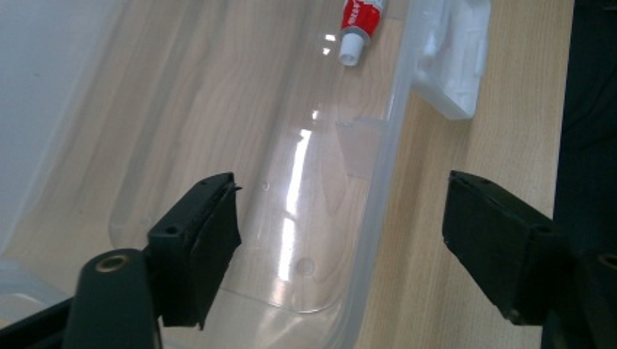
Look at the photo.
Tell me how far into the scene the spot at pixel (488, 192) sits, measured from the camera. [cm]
Maybe 8 cm.
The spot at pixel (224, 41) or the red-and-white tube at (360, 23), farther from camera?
the spot at pixel (224, 41)
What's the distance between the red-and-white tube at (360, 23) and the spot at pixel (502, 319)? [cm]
It's about 20 cm.
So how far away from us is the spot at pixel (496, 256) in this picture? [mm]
Somewhere near 76 mm.
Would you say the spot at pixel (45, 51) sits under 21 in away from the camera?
Yes
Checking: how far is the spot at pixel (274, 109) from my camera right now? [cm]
Approximately 23 cm.
